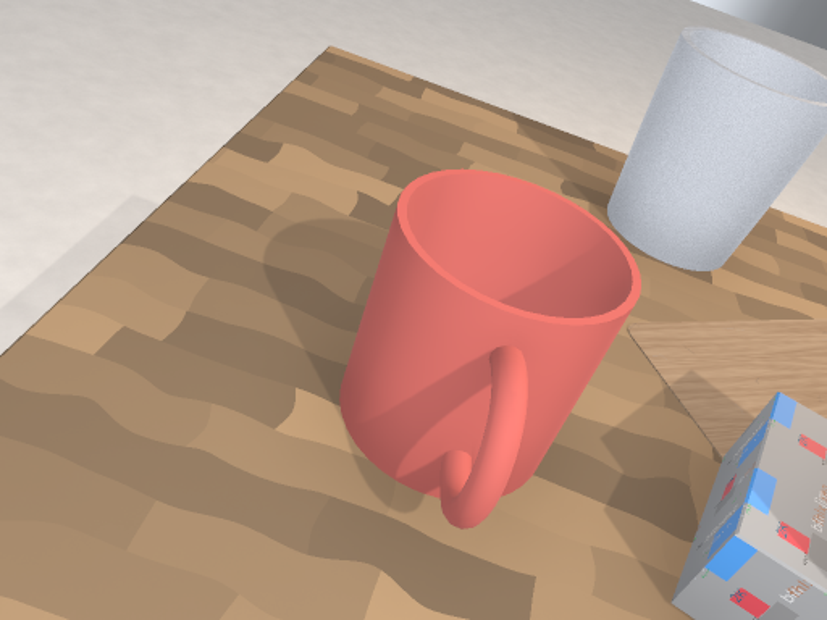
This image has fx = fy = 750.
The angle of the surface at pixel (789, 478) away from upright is 90°.
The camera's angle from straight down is 53°.
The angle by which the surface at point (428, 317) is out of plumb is 0°.
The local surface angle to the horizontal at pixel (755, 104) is 88°.
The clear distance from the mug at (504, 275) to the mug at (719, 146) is 0.156 metres.
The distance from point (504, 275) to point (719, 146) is 0.167 metres.
